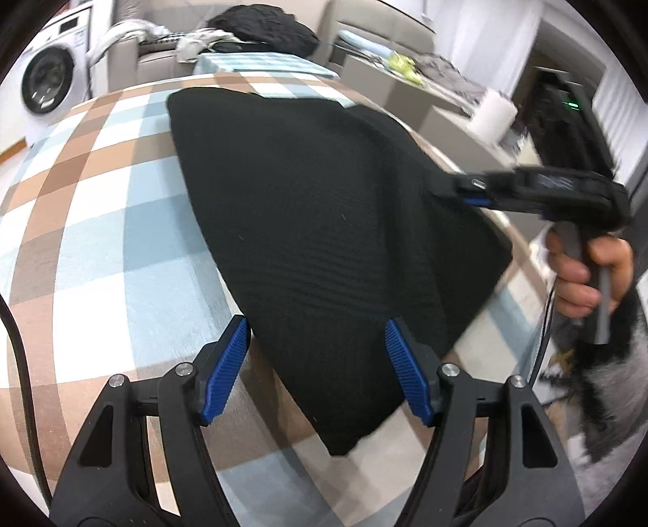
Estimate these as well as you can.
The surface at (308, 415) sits 119 mm from the camera.
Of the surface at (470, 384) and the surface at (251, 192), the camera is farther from the surface at (251, 192).
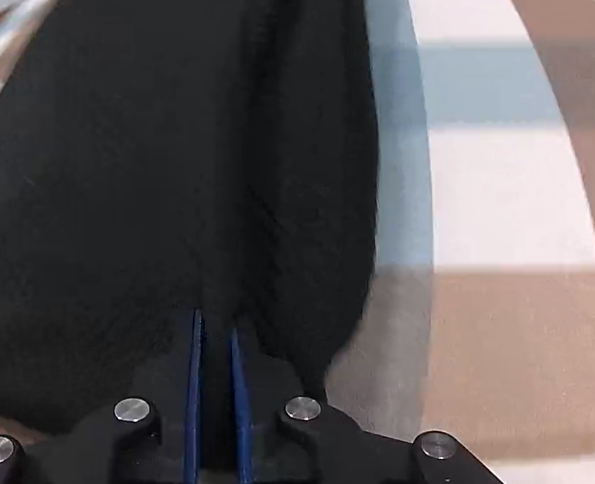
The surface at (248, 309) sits 137 mm from the camera.
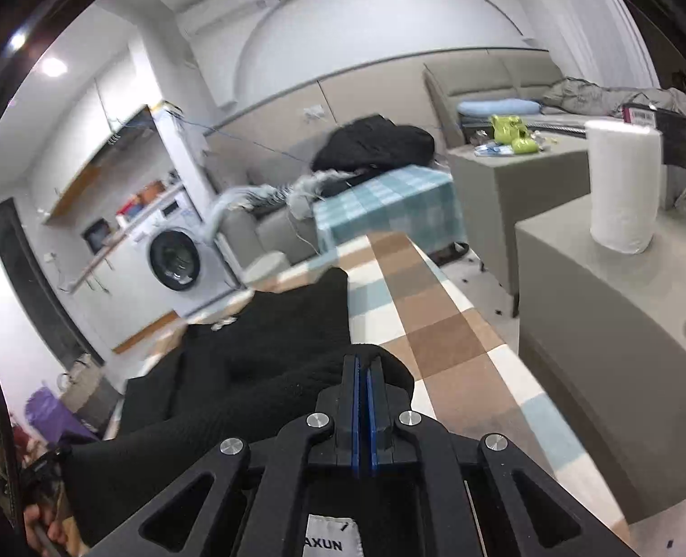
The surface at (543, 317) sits 272 mm from the camera.
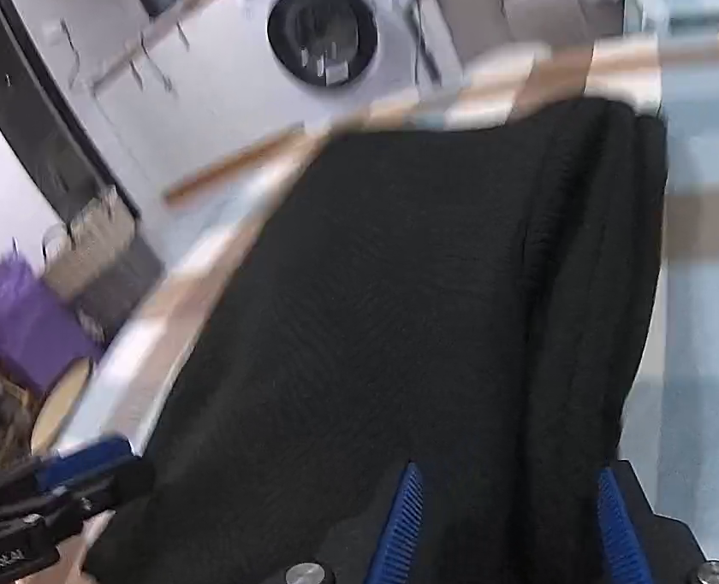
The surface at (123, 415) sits 387 mm from the camera.
